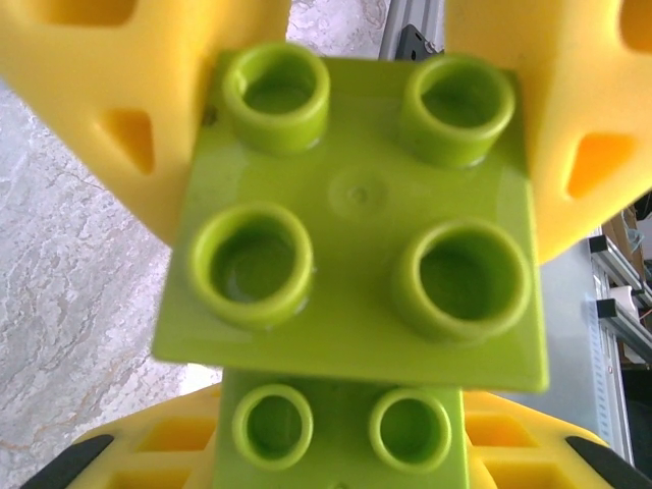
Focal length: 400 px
Determine whether point <42, 143> or point <417, 216> is closer to the camera. Answer: Point <417, 216>
Say the depth of point <107, 293>. I need it in cm. No need to be exact. Answer: Approximately 18cm
Please tell me the depth of point <126, 339> as seen from the camera. I need it in cm. No need to be exact. Answer: Approximately 18cm
